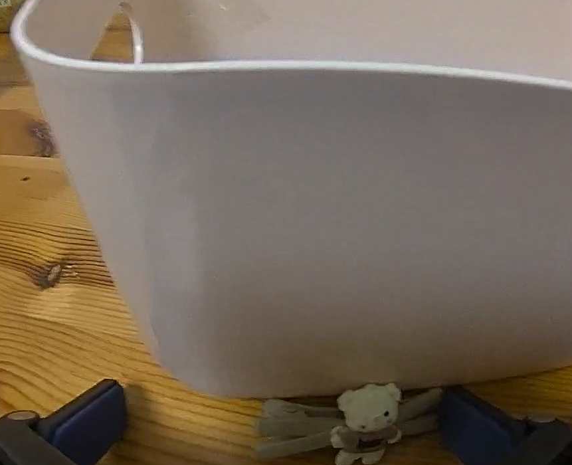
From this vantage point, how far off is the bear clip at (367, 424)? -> ~0.127 m.
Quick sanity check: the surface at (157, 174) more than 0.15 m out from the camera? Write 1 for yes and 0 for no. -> 0
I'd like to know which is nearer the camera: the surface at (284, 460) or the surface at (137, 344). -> The surface at (284, 460).
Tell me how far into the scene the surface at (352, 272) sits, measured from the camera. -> ~0.095 m.
